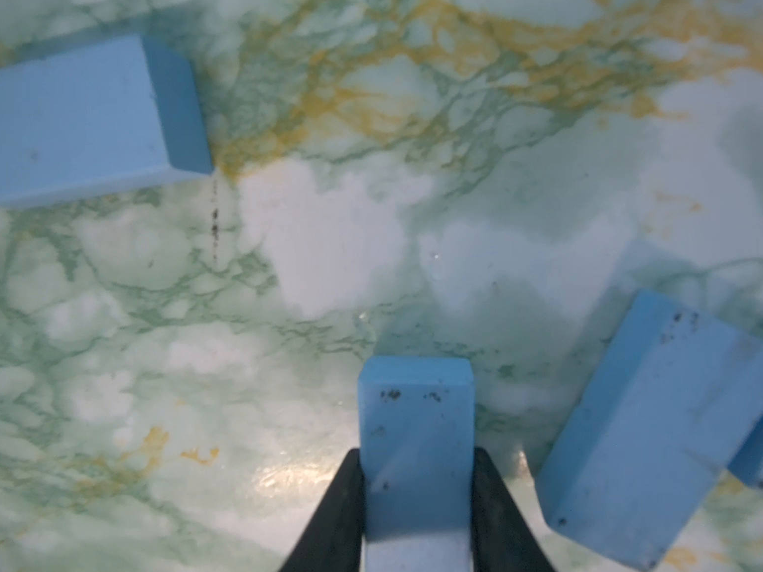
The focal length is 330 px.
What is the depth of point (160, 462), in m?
0.111
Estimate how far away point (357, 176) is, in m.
0.089
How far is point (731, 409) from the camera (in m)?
0.073
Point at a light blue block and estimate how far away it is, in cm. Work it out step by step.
Location: (414, 393)
Edges: (362, 469), (472, 469)
Apparent size = 472 - 362 = 110 px
Physical size ≈ 2.5 cm
Distance from the camera = focal length · physical size / apparent size = 330 · 2.5 / 110 = 7.5 cm
